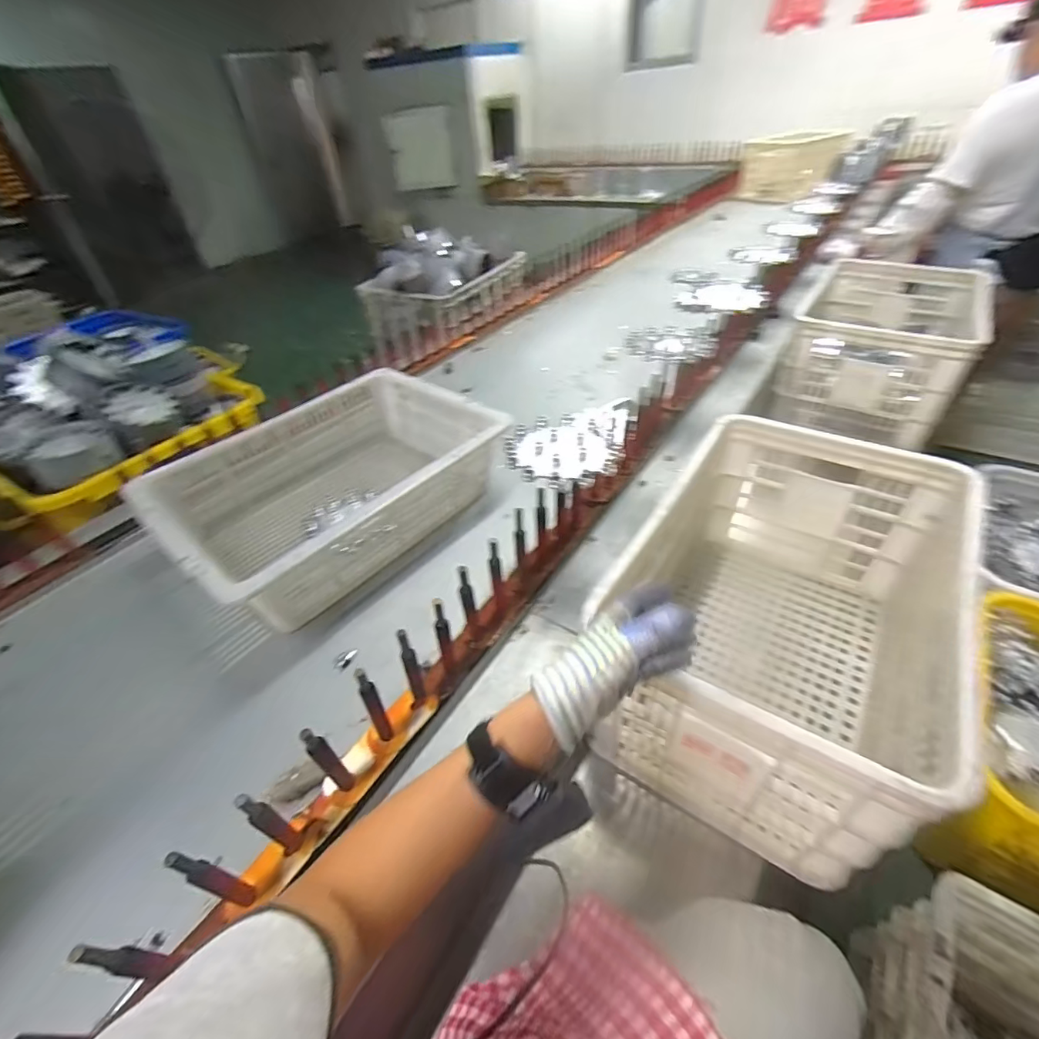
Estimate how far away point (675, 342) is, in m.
0.860
